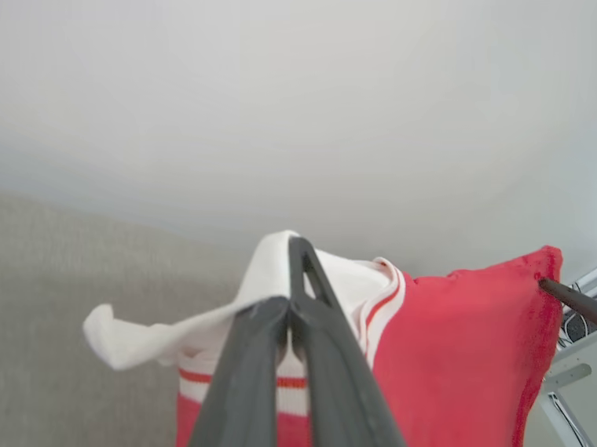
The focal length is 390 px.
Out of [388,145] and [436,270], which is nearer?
[388,145]

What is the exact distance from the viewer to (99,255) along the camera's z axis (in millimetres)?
292

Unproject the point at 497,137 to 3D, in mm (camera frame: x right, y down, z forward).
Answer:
(294, -129, 567)

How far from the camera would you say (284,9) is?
350 mm

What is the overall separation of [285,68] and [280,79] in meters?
0.01

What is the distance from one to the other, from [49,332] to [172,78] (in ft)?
0.88

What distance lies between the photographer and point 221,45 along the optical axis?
1.218 feet

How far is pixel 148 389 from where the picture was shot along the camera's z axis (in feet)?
0.81

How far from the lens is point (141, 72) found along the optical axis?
0.37m

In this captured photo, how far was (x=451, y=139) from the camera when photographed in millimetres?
546

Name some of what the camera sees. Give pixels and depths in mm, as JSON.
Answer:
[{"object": "plain pale wall", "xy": [258, 37], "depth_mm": 369}]

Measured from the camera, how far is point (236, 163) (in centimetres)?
48.9

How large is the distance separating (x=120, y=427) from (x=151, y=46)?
0.32 metres

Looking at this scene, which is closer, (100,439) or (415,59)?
(100,439)

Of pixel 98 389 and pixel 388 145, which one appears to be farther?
pixel 388 145

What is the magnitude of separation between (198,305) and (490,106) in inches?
17.94

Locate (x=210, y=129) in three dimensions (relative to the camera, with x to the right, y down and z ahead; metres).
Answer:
(-0.103, -0.112, 0.443)

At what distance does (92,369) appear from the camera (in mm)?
234
